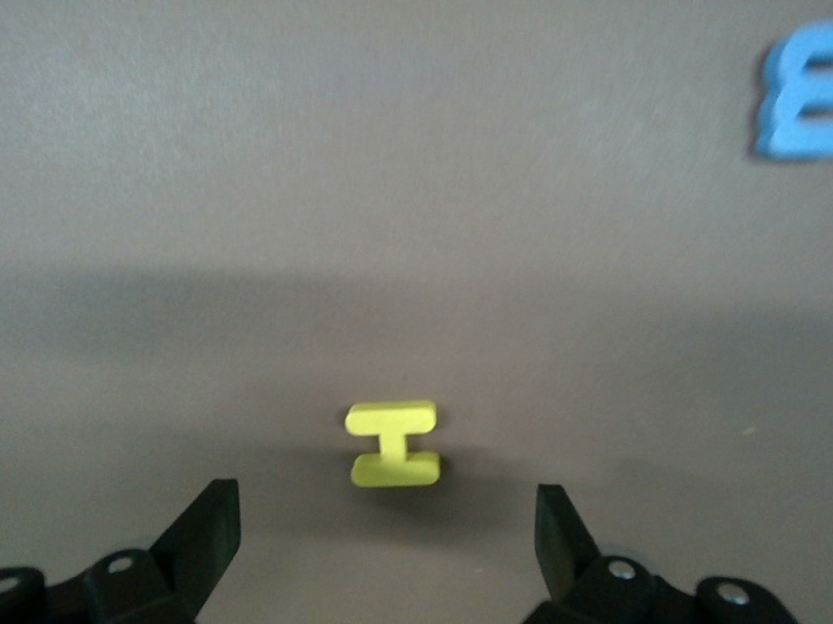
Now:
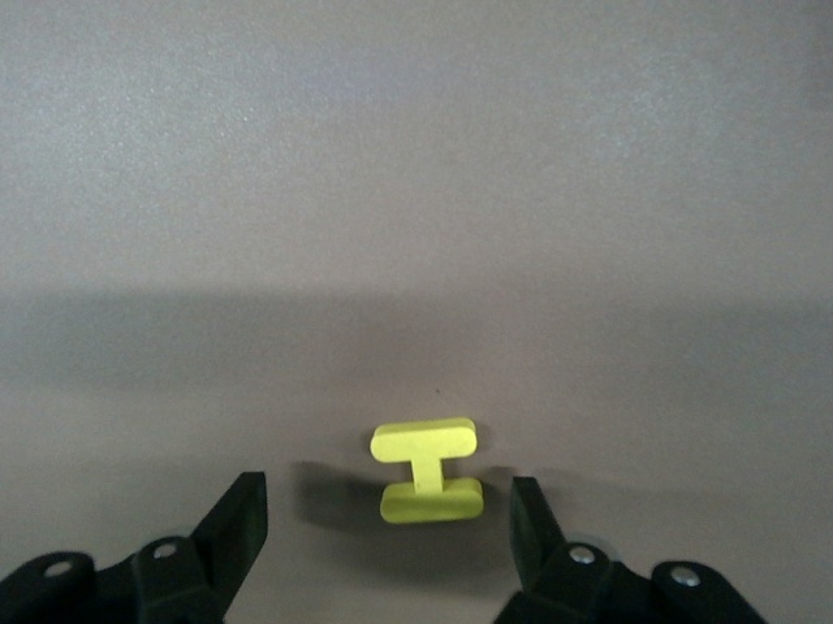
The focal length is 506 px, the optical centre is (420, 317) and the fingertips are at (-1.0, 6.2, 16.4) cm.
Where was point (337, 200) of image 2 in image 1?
[330, 196]
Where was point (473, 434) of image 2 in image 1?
[433, 415]
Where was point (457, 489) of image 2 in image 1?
[418, 460]
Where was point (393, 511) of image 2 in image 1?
[363, 477]
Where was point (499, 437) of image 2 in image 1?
[456, 418]
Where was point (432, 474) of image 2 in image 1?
[397, 447]
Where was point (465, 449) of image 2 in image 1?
[425, 426]
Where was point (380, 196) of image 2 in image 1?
[375, 190]
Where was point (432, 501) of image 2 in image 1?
[396, 469]
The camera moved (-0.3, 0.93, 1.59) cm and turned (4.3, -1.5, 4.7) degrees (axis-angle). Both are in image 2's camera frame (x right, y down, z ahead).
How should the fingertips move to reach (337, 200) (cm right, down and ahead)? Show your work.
In image 1: (330, 196)
Lens distortion: small
With the camera's turn undone = (330, 196) rotated by (-4.3, 1.5, -4.7) degrees = (337, 243)
Disparity in y = 243 − 200 = 43 px
Pixels from centre = 243 − 317 = -74 px
Depth = (focal length × move down − pixels from centre × move ahead) / disparity = (506 × 0.93 − (-74) × 1.59) / 43 = (470.58 − (-117.66)) / 43 = 588.24 / 43 = 13.7 cm
Right of the camera = (x − centre x) × depth / focal length = (337 − 420) × 13.7 / 506 = -2.2 cm
Down from the camera = (y − centre y) × depth / focal length = (200 − 317) × 13.7 / 506 = -3.2 cm
From the fingertips = (right, down, depth) − fingertips = (-2.2, -3.2, 13.7) − (-1.0, 6.2, 16.4) = (-1.2, -9.4, -2.7) cm
Between the fingers? no
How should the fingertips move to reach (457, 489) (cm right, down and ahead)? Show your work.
In image 1: (418, 460)
Lens distortion: small
With the camera's turn undone = (418, 460) rotated by (-4.3, 1.5, -4.7) degrees = (445, 501)
Disparity in x = 445 − 457 = -12 px
Pixels from centre = 445 − 420 = 25 px
Depth = (focal length × move right − pixels from centre × move ahead) / disparity = (506 × (-0.3) − 25 × 1.59) / (-12) = (-151.8 − 39.75) / (-12) = -191.55 / (-12) = 16.0 cm
Right of the camera = (x − centre x) × depth / focal length = (457 − 420) × 16.0 / 506 = 1.2 cm
Down from the camera = (y − centre y) × depth / focal length = (489 − 317) × 16.0 / 506 = 5.4 cm
From the fingertips = (right, down, depth) − fingertips = (1.2, 5.4, 16.0) − (-1.0, 6.2, 16.4) = (2.2, -0.8, -0.4) cm
Between the fingers? maybe
